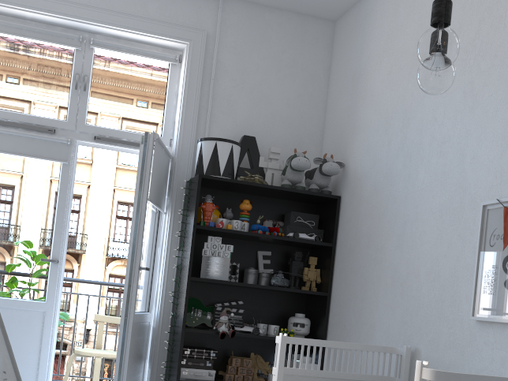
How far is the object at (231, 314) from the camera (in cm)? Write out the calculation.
Edges: (213, 313), (244, 312)
Actual size ≈ 19.4 cm
Size in the image = √((244 - 213)² + (313 - 312)²) = 31 px
Focal length ≈ 700 px
Depth = focal length · actual size / size in the image = 700 · 19.4 / 31 = 438.1 cm
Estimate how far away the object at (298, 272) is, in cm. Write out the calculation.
Edges: (300, 251), (291, 287)
Actual size ≈ 23.9 cm
Size in the image = √((300 - 291)² + (287 - 251)²) = 37 px
Depth = focal length · actual size / size in the image = 700 · 23.9 / 37 = 452.2 cm
